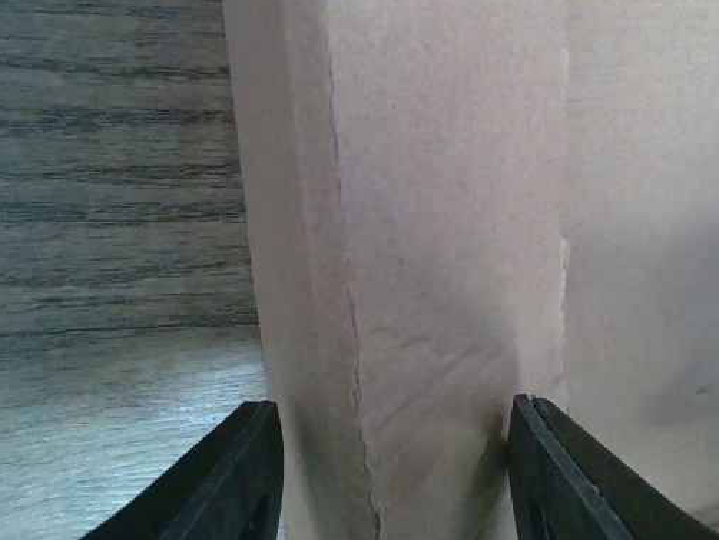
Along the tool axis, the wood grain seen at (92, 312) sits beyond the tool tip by 2.1 centimeters.
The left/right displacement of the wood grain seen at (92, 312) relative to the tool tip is 6.0 centimeters left.
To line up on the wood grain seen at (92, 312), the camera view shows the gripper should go up.
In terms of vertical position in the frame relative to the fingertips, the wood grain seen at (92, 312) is further up.
